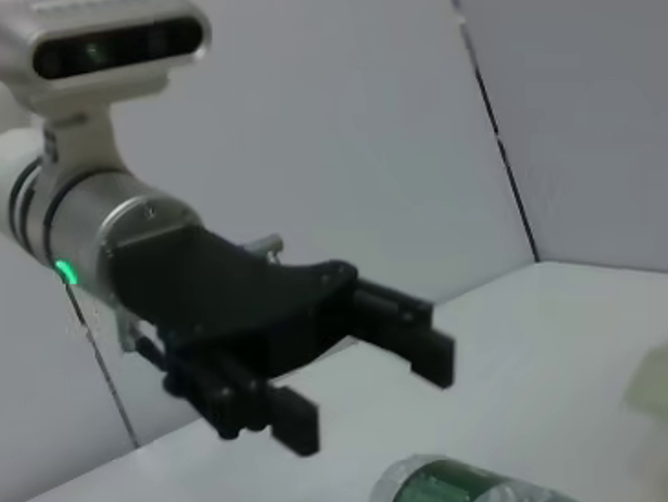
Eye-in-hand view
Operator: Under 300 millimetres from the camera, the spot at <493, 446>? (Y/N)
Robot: N
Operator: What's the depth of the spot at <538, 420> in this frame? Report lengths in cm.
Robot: about 68 centimetres
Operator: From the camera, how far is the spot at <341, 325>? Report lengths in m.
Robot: about 0.45 metres
